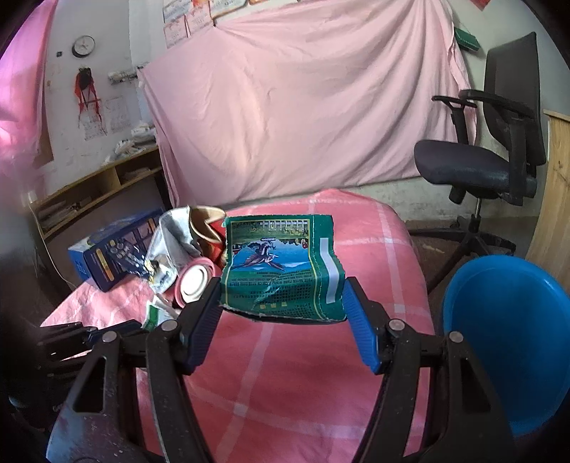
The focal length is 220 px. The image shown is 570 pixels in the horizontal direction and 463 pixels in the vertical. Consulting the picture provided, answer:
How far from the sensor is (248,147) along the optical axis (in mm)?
1145

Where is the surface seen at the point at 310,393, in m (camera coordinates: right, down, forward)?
(0.018, 0.102, 0.106)

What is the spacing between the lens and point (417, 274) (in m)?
0.176

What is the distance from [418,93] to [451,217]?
0.724 meters

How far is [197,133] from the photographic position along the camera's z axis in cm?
116.0

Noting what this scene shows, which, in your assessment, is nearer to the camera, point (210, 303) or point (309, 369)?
point (210, 303)

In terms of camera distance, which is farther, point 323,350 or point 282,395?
point 323,350

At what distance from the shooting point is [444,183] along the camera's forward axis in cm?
45.1

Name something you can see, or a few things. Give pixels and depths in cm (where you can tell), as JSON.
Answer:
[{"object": "black office chair", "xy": [492, 153]}, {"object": "torn green wrapper", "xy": [281, 271], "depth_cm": 11.4}, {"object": "blue bin", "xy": [509, 338]}]

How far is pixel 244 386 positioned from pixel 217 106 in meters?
1.280

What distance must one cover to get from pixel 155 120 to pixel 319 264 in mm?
1484

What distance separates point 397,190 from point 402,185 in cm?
3.6

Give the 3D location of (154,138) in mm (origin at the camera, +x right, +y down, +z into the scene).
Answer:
(-840, -600, 1197)

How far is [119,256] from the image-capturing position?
261mm

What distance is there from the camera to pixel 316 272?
11.1 cm

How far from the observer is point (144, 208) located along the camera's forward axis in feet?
4.567

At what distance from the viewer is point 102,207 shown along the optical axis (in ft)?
3.400

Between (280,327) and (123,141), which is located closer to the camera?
(280,327)
